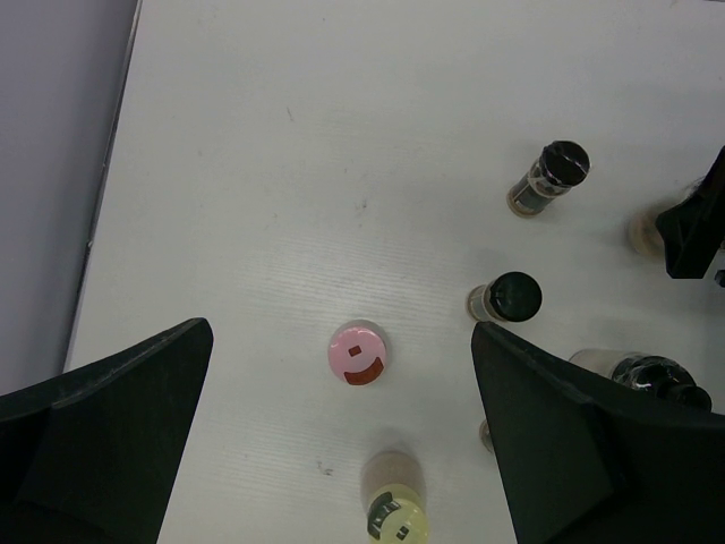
Q: Would you say pixel (x=531, y=98) or the pale-yellow-capped jar at (x=397, y=523) is farther from the camera?
A: pixel (x=531, y=98)
Q: Would you say the pink-capped jar at (x=359, y=355) or pixel (x=124, y=223) is farther from the camera?
A: pixel (x=124, y=223)
Q: Would you say pixel (x=171, y=421) or pixel (x=697, y=193) is farther from the camera?
A: pixel (x=697, y=193)
Q: Would you say pixel (x=120, y=94) or pixel (x=478, y=313) is farther from the camera?
A: pixel (x=120, y=94)
